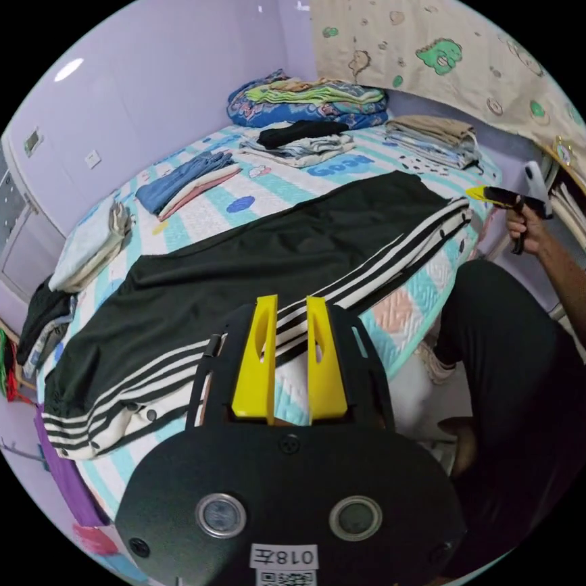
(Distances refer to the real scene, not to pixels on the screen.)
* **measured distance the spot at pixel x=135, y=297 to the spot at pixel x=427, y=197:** 77 centimetres.
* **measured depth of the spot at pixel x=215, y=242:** 39 centimetres.
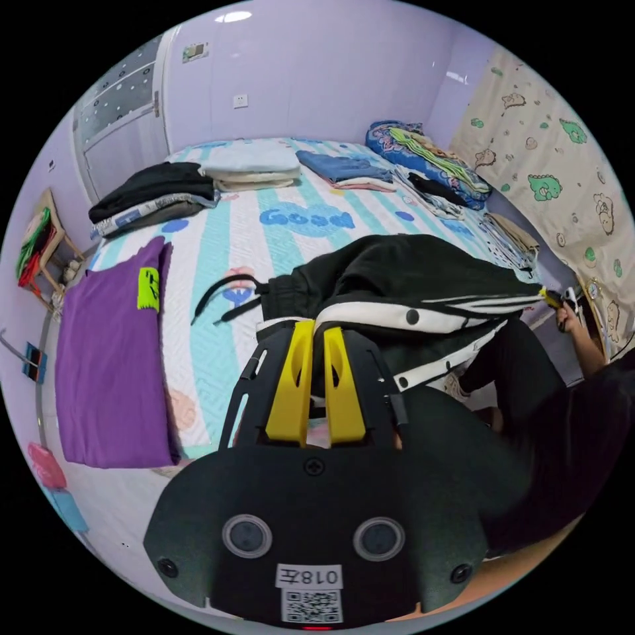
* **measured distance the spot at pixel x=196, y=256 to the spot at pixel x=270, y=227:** 20 centimetres.
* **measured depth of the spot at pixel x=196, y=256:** 34 centimetres.
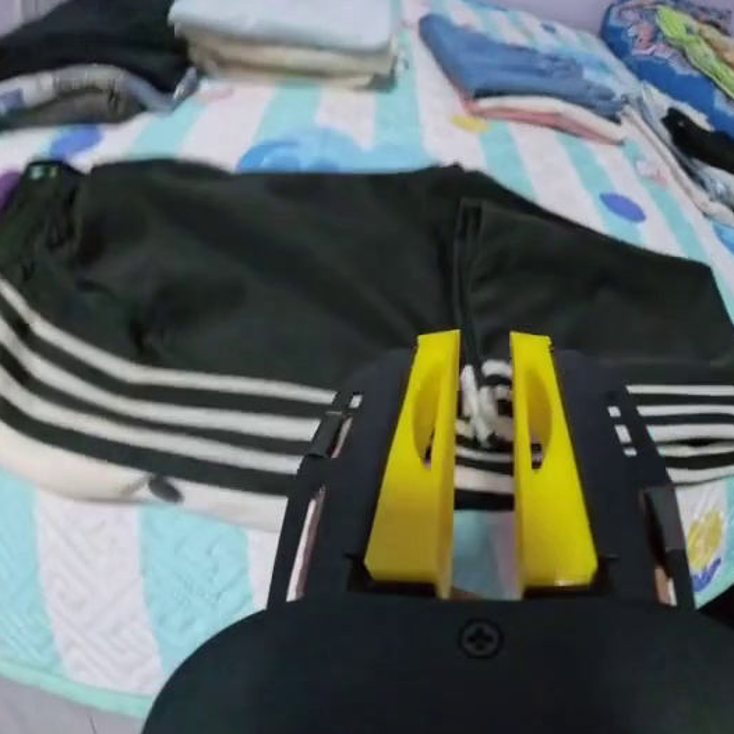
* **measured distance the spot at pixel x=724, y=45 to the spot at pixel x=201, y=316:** 189 centimetres.
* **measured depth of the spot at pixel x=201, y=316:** 27 centimetres.
